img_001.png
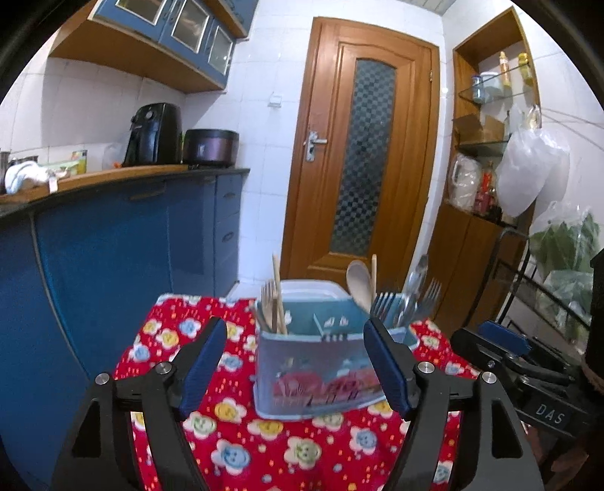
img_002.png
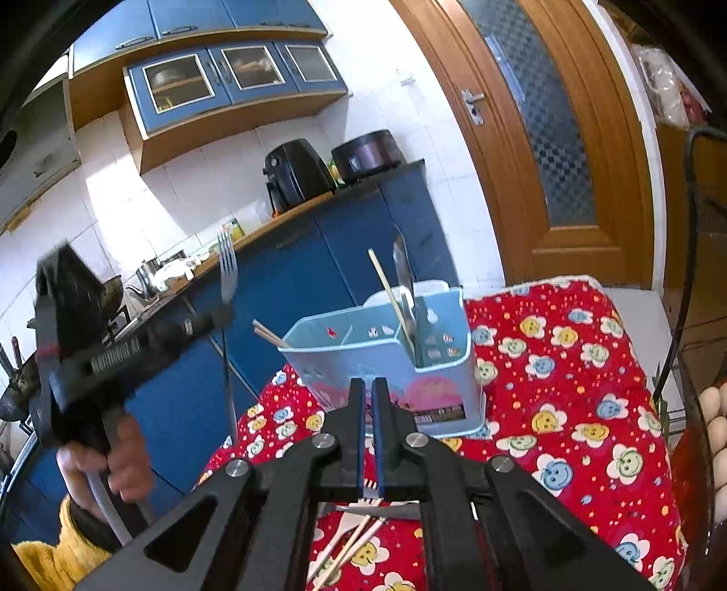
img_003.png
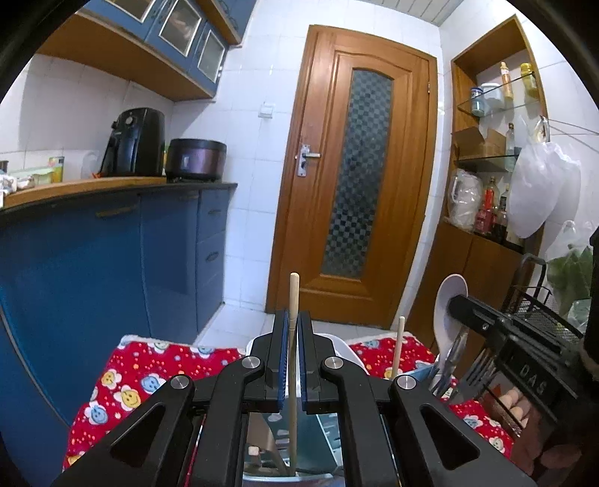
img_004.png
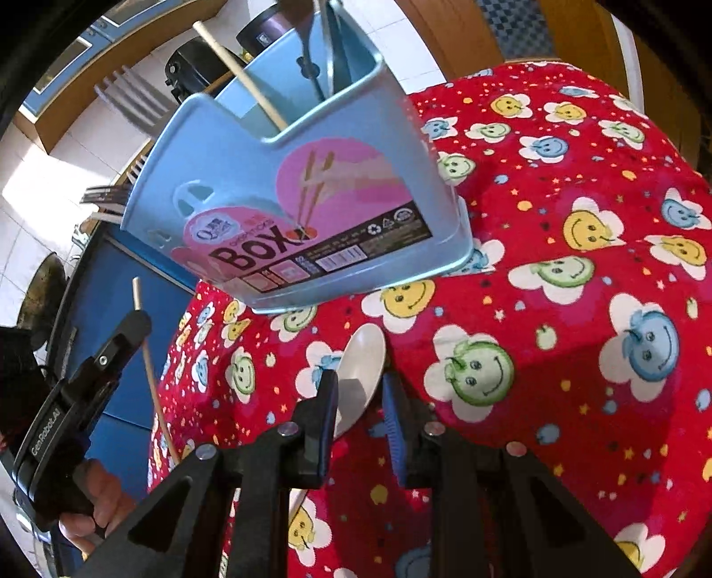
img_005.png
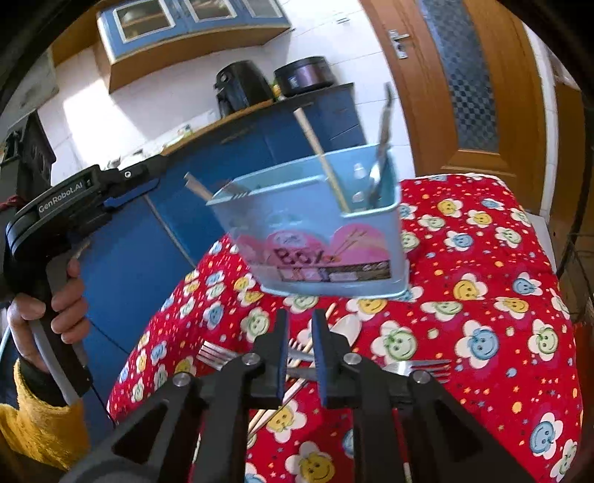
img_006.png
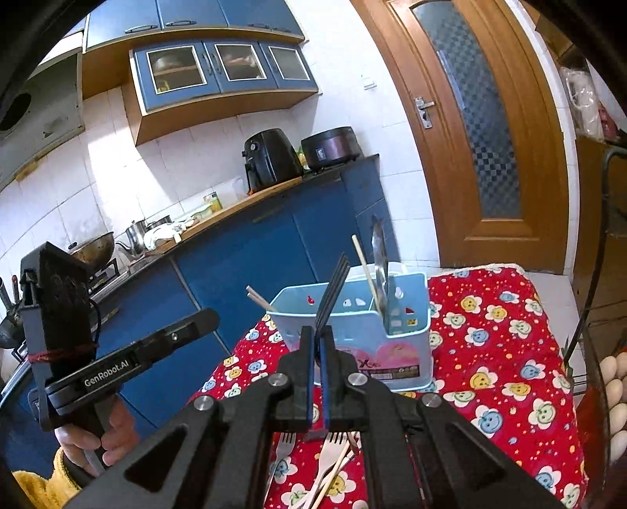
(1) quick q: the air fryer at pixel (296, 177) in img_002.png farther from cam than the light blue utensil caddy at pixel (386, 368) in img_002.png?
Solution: yes
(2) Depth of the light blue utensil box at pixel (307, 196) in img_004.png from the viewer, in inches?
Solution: The light blue utensil box at pixel (307, 196) in img_004.png sits about 4.1 inches away.
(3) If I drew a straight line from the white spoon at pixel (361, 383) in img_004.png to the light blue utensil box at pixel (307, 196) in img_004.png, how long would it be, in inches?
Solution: Close to 3.4 inches.
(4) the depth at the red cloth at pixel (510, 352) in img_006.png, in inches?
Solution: That's 9.1 inches.
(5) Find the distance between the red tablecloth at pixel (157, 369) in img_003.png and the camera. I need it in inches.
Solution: Roughly 10.4 inches from the viewpoint.
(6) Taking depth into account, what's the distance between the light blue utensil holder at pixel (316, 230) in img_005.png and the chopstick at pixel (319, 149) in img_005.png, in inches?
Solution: It's about 3.3 inches.
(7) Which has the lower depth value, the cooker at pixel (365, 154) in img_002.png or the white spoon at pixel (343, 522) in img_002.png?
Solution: The white spoon is in front.
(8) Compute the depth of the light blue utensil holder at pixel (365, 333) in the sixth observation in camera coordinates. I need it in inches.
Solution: I'd say 9.5 inches.
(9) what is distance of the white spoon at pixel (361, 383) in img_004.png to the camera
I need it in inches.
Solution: 4.8 inches, roughly.
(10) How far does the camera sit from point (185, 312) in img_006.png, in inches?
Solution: 24.8 inches.
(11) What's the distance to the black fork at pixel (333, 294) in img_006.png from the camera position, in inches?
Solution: I'd say 4.7 inches.
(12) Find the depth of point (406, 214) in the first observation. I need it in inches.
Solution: 53.0 inches or so.
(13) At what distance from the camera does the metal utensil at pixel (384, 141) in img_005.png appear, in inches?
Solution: The metal utensil at pixel (384, 141) in img_005.png sits about 6.4 inches away.
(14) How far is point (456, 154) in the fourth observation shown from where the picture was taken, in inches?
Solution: Roughly 7.0 inches.
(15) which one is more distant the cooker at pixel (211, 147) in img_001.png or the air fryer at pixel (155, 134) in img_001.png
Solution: That would be the cooker.
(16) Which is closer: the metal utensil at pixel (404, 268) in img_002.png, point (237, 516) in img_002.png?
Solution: Closer: point (237, 516) in img_002.png
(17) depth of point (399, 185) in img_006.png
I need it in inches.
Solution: Approximately 53.0 inches.
